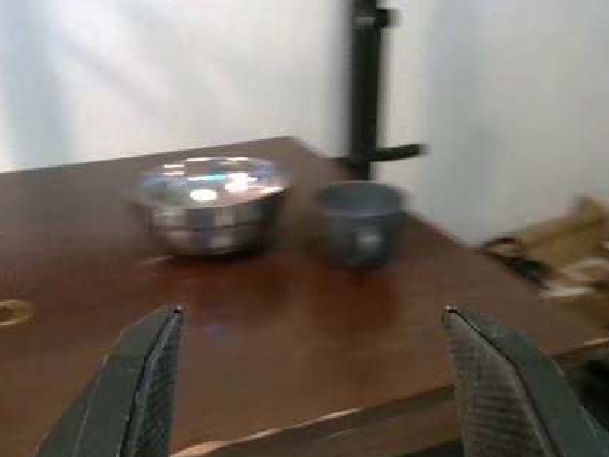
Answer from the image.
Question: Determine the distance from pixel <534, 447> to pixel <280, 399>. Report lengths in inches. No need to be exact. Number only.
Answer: 11

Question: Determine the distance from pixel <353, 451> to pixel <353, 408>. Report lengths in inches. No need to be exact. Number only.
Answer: 1

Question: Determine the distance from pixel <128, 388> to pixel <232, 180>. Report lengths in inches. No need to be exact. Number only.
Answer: 21

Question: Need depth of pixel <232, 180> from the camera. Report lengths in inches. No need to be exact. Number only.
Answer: 24

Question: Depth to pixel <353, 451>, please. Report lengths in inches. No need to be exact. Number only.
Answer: 13

